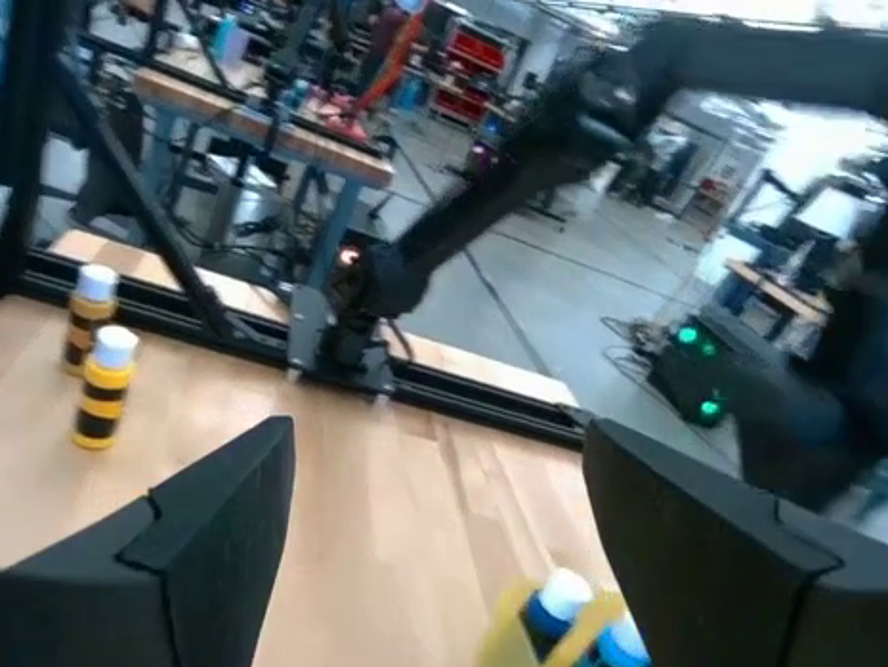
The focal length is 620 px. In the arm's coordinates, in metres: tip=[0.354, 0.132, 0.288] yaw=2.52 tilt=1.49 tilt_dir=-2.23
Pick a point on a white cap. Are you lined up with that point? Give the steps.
White cap: pixel (113, 352)
Going straight down, the gripper lands: below the picture
Gap right in the picture: about -0.147 m
Gap up in the picture: about 0.314 m
Picture right, in the arm's axes = (cos(yaw), sin(yaw)) = (cos(2.52), sin(2.52)) = (-0.813, 0.582)
Picture up, in the arm's axes = (-sin(yaw), cos(yaw)) = (-0.582, -0.813)
Move = gap right * picture right + gap up * picture up = -0.147 * (-0.813, 0.582) + 0.314 * (-0.582, -0.813) = (-0.063, -0.341) m
Goal = tip + move = (0.354, 0.132) + (-0.063, -0.341) = (0.291, -0.209) m
Distance to move = sqrt((-0.063)^2 + (-0.341)^2) = 0.347 m
Lined up (within 0.02 m)? 0.347 >= 0.02, so no
